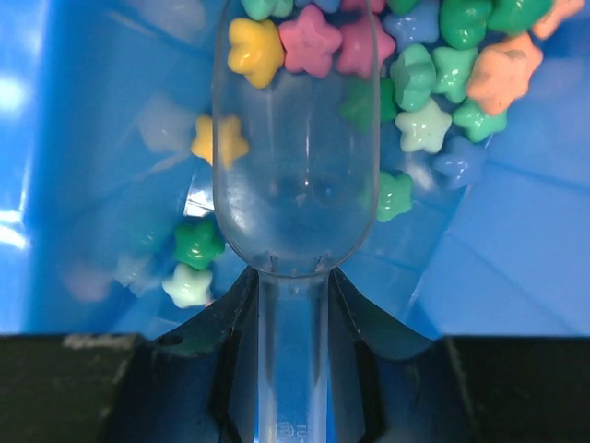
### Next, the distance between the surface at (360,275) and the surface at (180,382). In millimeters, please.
~161mm

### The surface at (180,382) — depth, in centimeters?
~4cm

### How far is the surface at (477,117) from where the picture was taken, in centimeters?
~15cm

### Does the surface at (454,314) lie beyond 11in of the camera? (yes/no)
no

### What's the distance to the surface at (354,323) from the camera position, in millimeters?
~87mm

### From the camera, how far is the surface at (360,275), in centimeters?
~19cm

